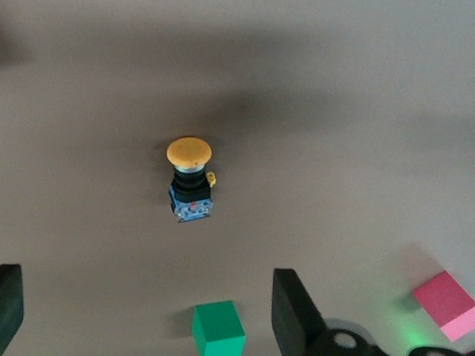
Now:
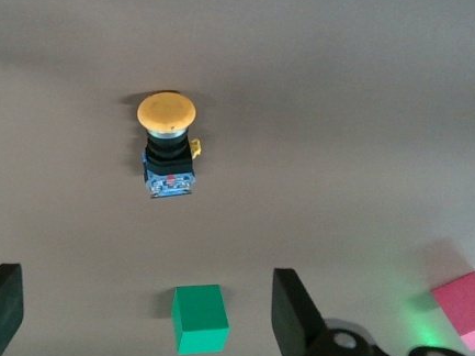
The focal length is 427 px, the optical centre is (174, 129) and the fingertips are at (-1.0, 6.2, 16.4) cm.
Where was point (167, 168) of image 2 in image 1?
[191, 196]
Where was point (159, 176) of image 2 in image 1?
[184, 204]
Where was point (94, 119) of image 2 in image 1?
[132, 161]
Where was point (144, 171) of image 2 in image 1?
[171, 201]
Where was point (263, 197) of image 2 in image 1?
[266, 216]
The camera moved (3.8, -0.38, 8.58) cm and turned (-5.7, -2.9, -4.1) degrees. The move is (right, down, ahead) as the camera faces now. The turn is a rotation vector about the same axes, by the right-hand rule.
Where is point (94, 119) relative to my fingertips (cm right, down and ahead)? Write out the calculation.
Match in image 1: (132, 161)
Lens distortion: small
With the camera's turn undone = (132, 161) rotated by (5.7, 2.9, 4.1) degrees = (153, 116)
Disparity in x = 153 - 94 = 59 px
Pixels from centre = 153 - 174 = -21 px
Depth = (focal length × move right - pixels from centre × move ahead) / disparity = (427 × 3.8 - (-21) × 8.58) / 59 = (1622.6 - (-180.18)) / 59 = 1802.78 / 59 = 30.6 cm
Right of the camera = (x - centre x) × depth / focal length = (94 - 174) × 30.6 / 427 = -5.7 cm
Down from the camera = (y - centre y) × depth / focal length = (119 - 129) × 30.6 / 427 = -0.7 cm
From the fingertips = (right, down, depth) - fingertips = (-5.7, -0.7, 30.6) - (-1.0, 6.2, 16.4) = (-4.7, -6.9, 14.2) cm
Would the fingertips close on that exact spot? no
